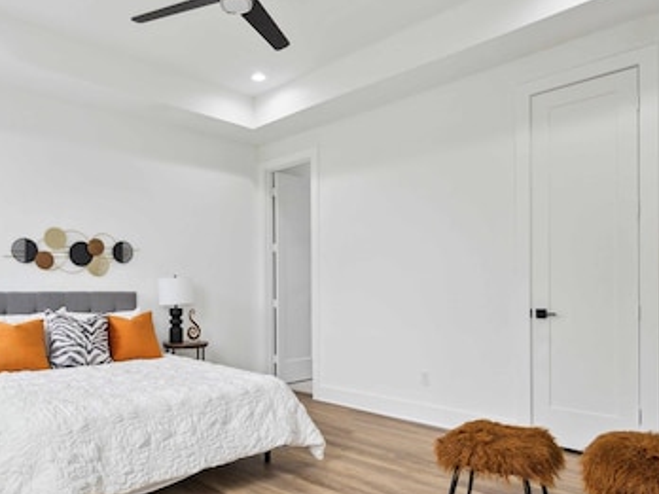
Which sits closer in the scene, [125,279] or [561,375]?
[561,375]

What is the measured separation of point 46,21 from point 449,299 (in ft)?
11.7

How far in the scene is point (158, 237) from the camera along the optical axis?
4719 millimetres

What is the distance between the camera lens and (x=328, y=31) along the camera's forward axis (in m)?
3.99

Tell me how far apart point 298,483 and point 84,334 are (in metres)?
1.83

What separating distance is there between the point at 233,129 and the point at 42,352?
2.85m

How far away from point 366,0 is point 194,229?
2.52 metres

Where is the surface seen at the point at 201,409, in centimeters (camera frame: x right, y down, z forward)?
(-66, 83, 252)

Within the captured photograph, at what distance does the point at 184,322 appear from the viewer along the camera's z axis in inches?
192

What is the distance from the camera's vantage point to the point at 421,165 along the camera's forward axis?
4477 mm

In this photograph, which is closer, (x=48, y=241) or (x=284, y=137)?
(x=48, y=241)

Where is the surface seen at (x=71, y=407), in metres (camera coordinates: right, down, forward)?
(-1.17, 0.72, 2.14)

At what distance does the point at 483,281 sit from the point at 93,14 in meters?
3.31

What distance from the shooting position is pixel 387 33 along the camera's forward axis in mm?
4107

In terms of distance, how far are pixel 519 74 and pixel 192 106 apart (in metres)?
2.56

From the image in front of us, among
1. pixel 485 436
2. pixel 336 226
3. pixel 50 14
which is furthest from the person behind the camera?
pixel 336 226

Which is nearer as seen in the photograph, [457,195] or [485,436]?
[485,436]

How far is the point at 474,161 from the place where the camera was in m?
4.18

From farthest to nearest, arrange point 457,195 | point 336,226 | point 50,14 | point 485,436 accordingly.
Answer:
point 336,226
point 457,195
point 50,14
point 485,436

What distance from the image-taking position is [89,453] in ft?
6.68

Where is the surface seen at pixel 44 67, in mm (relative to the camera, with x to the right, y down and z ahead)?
(-2042, -1276, 3607)

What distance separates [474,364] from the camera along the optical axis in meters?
4.02

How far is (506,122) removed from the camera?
13.3ft
